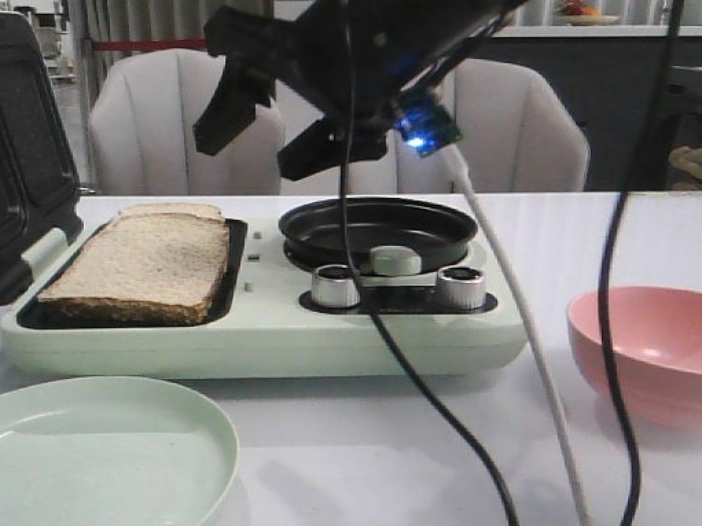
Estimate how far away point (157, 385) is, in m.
0.430
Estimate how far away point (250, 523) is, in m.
0.349
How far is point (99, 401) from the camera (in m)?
0.435
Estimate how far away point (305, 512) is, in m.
0.356
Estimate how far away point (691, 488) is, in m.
0.370
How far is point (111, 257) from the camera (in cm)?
48.3
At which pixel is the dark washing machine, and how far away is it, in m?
(662, 128), 0.255 m
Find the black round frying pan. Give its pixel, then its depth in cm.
(351, 228), 64.0 cm
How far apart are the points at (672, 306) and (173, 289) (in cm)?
34.6
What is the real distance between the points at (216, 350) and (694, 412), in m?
0.280
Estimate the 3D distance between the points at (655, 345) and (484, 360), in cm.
14.0
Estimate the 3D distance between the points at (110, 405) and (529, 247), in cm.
52.1
